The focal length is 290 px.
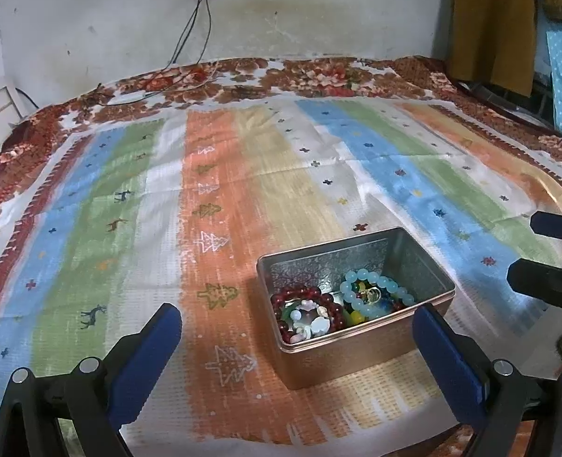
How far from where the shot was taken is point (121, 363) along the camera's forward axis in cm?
6.8

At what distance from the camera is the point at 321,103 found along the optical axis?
79.4 centimetres

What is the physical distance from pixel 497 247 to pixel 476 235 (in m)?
0.038

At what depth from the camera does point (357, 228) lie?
0.365 m

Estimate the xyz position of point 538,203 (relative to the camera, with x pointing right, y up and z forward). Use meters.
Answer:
(0.522, 0.052, 0.407)

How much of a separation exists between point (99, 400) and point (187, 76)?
113.8 centimetres

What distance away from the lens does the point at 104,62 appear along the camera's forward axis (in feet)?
2.806

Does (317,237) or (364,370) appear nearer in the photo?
(364,370)

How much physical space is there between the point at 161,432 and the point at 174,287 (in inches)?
5.99

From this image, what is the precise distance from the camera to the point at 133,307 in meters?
0.259

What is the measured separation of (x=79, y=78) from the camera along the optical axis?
0.854m

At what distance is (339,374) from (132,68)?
122.6cm

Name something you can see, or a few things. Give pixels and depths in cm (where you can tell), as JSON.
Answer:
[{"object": "dark red bead bracelet", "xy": [308, 309]}, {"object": "pale blue bead bracelet", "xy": [376, 291]}, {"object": "striped cloth", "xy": [244, 180], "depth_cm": 45.9}, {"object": "floral blanket", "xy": [291, 73], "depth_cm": 96.8}, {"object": "metal tin", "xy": [354, 306], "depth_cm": 25.3}]

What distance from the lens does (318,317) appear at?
0.256 metres

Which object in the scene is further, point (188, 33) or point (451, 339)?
point (188, 33)

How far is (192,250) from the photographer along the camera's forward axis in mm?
331

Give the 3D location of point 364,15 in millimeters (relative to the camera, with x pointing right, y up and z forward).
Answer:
(360, 954, 984)

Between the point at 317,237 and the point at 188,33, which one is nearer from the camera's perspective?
the point at 317,237
